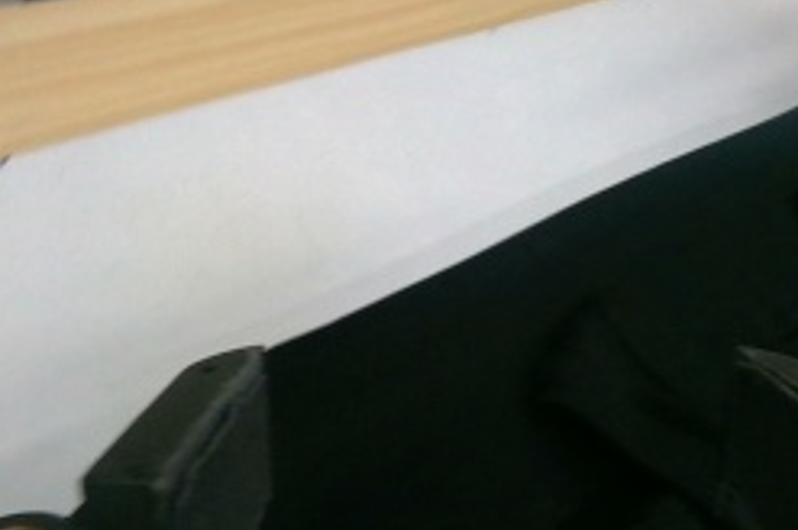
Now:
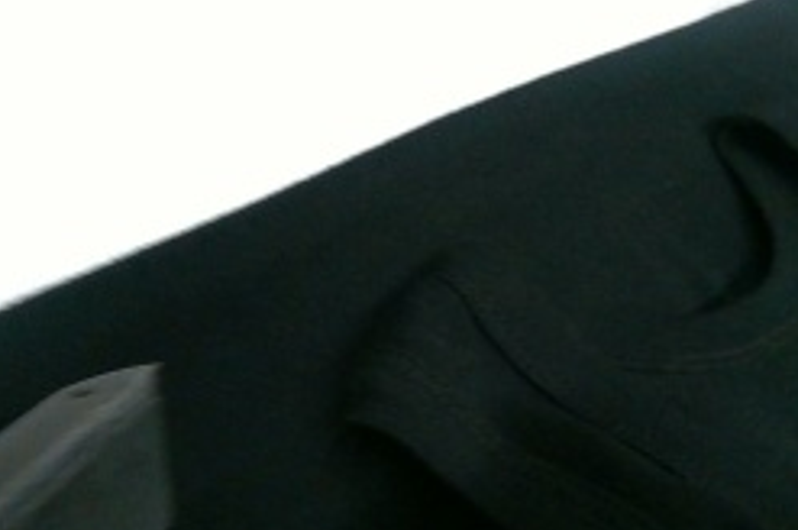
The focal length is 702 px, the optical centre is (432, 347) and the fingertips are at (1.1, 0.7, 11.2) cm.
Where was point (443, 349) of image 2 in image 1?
[601, 357]
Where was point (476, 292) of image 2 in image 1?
[618, 322]
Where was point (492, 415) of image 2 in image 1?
[637, 400]
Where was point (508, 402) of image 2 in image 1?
[647, 392]
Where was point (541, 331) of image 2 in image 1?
[664, 350]
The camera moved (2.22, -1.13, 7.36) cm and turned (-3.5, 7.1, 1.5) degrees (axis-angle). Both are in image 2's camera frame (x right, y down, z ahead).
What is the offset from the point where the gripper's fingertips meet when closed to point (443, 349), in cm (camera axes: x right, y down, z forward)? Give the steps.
Same point in image 1: (601, 357)
Lens distortion: small
Corrected for the turn = (601, 357) rotated by (3.5, -7.1, -1.5) degrees = (511, 311)
Disparity in x = 511 - 443 = 68 px
Pixels from centre = 511 - 432 = 79 px
Depth = (focal length × move right - pixels from centre × move ahead) / disparity = (702 × 2.22 - 79 × 7.36) / 68 = (1558.44 - 581.44) / 68 = 977 / 68 = 14.4 cm
Right of the camera = (x - centre x) × depth / focal length = (443 - 432) × 14.4 / 702 = 0.2 cm
Down from the camera = (y - centre y) × depth / focal length = (349 - 347) × 14.4 / 702 = 0.0 cm
From the fingertips = (right, down, depth) - fingertips = (0.2, 0.0, 14.4) - (1.1, 0.7, 11.2) = (-0.9, -0.7, 3.2) cm
Would the fingertips close on that exact spot? no
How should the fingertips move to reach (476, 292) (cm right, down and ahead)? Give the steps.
Same point in image 1: (618, 322)
Lens distortion: small
Corrected for the turn = (618, 322) rotated by (3.5, -7.1, -1.5) degrees = (527, 276)
Disparity in x = 527 - 476 = 51 px
Pixels from centre = 527 - 432 = 95 px
Depth = (focal length × move right - pixels from centre × move ahead) / disparity = (702 × 2.22 - 95 × 7.36) / 51 = (1558.44 - 699.2) / 51 = 859.24 / 51 = 16.8 cm
Right of the camera = (x - centre x) × depth / focal length = (476 - 432) × 16.8 / 702 = 1.1 cm
Down from the camera = (y - centre y) × depth / focal length = (292 - 347) × 16.8 / 702 = -1.3 cm
From the fingertips = (right, down, depth) - fingertips = (1.1, -1.3, 16.8) - (1.1, 0.7, 11.2) = (0.0, -2.0, 5.6) cm
Would the fingertips close on that exact spot? no
